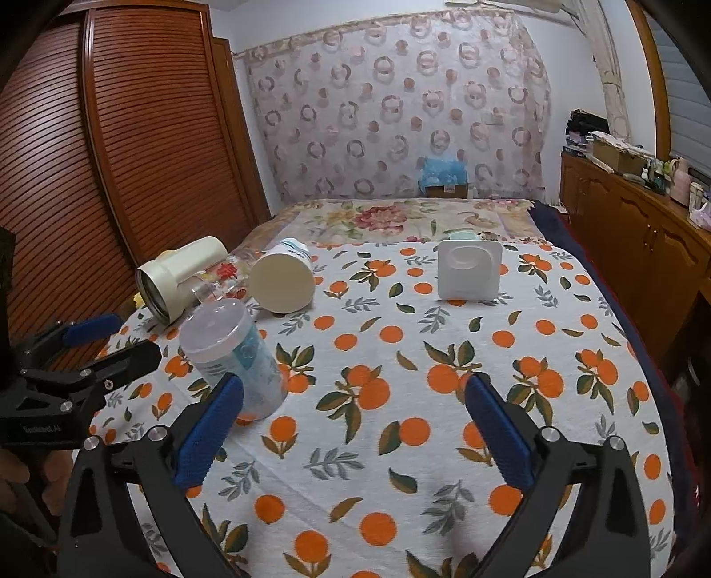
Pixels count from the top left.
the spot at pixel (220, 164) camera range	1094mm.
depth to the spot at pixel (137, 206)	697mm.
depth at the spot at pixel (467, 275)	249mm.
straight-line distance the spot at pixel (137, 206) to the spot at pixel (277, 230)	640mm.
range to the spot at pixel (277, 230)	1185mm.
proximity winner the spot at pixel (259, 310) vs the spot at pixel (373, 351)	The spot at pixel (373, 351).
